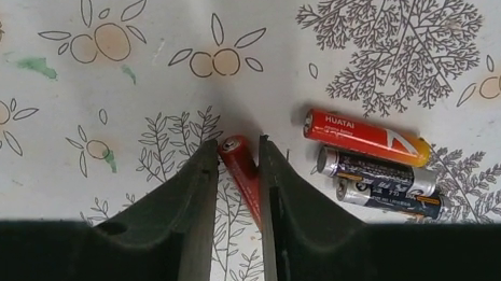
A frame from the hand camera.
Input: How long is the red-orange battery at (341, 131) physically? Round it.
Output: about 4 cm
